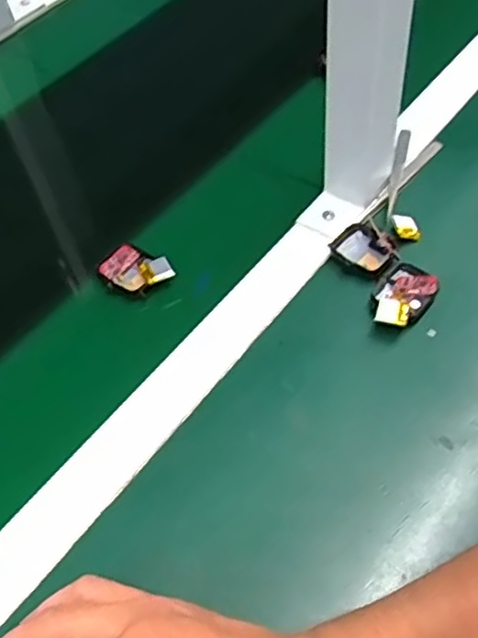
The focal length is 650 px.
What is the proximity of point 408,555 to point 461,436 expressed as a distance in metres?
0.085

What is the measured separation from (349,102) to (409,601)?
0.327 m

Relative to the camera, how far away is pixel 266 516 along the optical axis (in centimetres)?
37.1

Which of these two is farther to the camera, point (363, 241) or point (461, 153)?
point (461, 153)

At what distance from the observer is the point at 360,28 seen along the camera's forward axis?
0.414m

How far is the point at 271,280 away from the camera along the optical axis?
48.0 cm

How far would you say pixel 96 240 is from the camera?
0.923 metres

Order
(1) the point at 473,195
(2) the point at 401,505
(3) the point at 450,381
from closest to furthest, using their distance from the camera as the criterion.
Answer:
(2) the point at 401,505
(3) the point at 450,381
(1) the point at 473,195

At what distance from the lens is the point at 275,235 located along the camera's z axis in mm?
542

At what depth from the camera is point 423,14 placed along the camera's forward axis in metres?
0.970

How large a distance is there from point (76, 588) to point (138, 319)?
0.225 metres

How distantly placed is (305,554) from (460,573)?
9.7cm

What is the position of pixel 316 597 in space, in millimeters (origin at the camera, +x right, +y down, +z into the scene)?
(42, 153, 338)

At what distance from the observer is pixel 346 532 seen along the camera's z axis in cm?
36.1

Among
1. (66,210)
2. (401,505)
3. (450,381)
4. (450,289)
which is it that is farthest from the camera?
(66,210)

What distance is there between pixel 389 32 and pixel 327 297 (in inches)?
6.66

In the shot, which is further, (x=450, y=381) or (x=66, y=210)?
(x=66, y=210)

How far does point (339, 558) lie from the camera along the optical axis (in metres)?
0.352

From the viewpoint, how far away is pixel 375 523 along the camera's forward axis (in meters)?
0.364

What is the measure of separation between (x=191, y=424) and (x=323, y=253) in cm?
16.5

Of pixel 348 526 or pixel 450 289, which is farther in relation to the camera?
pixel 450 289

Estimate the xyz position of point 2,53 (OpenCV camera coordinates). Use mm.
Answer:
(-235, -263, 723)

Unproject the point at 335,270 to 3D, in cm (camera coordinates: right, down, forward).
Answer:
(7.2, -3.3, 47.7)
